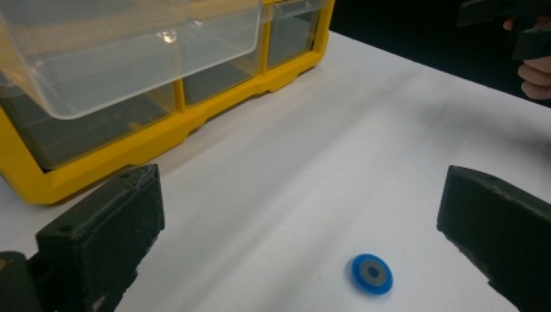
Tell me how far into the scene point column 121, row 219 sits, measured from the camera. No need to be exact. 6 cm
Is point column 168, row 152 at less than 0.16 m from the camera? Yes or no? no
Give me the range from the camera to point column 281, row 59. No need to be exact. 37 cm
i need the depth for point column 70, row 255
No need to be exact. 5 cm
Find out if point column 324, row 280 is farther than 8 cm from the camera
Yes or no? yes
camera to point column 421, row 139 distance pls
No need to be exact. 33 cm
